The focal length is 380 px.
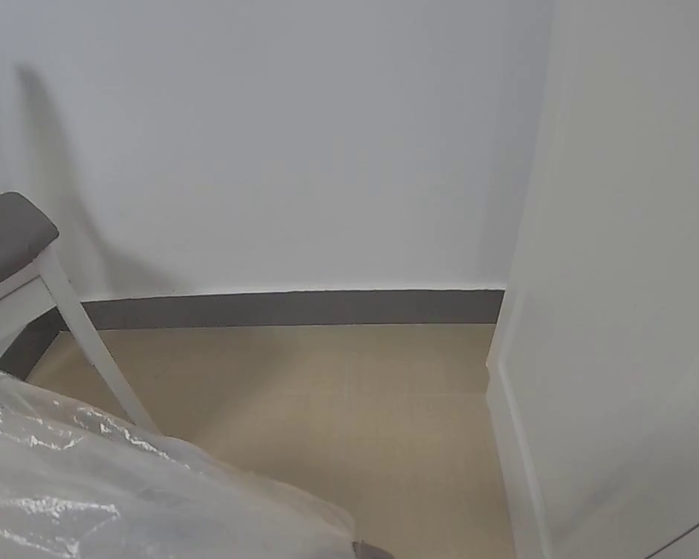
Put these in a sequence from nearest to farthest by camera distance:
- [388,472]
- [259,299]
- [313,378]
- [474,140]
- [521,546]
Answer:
[521,546] < [388,472] < [474,140] < [313,378] < [259,299]

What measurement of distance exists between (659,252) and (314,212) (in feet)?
1.90

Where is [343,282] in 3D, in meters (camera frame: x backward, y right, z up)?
(-0.798, -0.011, -0.005)

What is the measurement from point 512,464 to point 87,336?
59.3cm

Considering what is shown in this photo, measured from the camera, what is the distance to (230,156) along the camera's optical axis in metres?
0.66

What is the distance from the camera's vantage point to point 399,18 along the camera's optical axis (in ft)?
1.75

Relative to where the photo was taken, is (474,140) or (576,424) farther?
(474,140)

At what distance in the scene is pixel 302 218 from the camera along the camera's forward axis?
2.371ft

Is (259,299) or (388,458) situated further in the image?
(259,299)

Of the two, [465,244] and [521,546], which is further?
[465,244]

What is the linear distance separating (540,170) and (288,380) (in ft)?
1.84

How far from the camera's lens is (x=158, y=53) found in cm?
56.2

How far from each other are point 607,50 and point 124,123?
711mm

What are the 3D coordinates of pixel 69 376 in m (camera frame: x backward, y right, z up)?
(-0.759, -0.664, -0.204)

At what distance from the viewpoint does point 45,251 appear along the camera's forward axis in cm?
35.8

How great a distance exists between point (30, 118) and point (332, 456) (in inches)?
33.87

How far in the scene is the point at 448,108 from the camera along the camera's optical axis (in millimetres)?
604

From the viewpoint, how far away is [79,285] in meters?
0.82

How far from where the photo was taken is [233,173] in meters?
0.68

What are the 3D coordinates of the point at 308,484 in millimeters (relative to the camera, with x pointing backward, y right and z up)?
(-539, -65, -316)

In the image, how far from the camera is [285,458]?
58.2cm

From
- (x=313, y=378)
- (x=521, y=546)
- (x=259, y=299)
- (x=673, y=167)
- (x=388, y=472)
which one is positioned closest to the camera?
(x=673, y=167)

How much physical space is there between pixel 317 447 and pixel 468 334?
1.357ft
